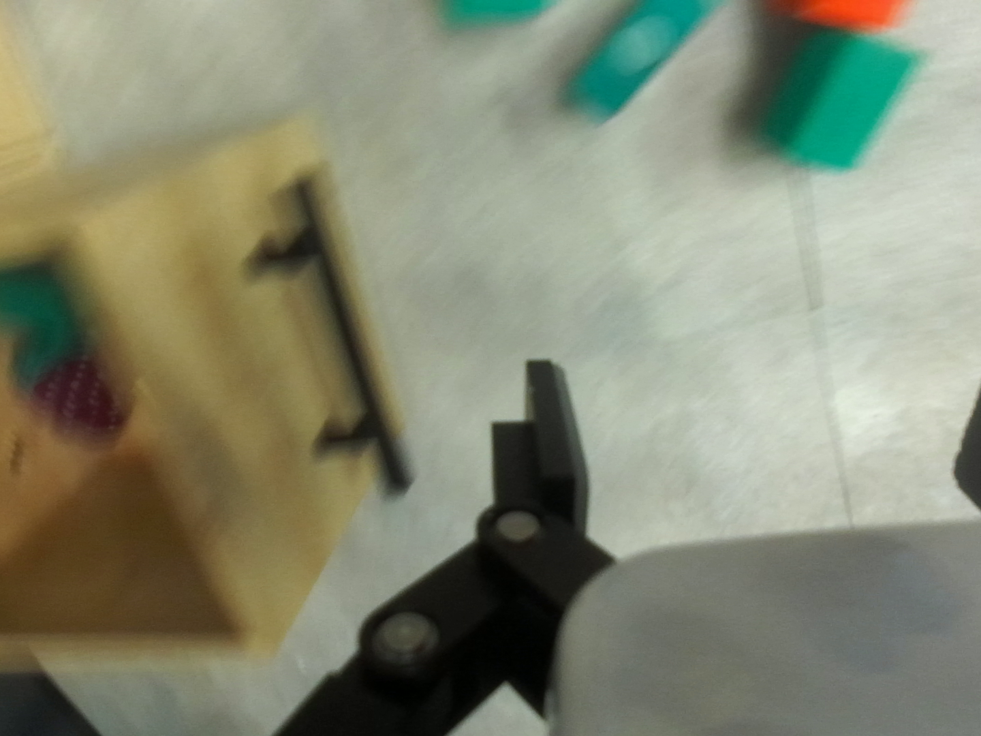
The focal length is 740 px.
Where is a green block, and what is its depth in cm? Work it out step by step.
Location: (849, 72)
Edge pixels: (792, 68), (880, 121)
Size in the image = sqrt((880 - 792)^2 + (121 - 68)^2) = 103 px
Physical size: about 3.5 cm
Depth = focal length * physical size / size in the image = 740 * 3.5 / 103 = 25.1 cm
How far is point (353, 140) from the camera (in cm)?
32.1
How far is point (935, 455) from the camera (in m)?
0.33
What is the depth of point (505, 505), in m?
0.11
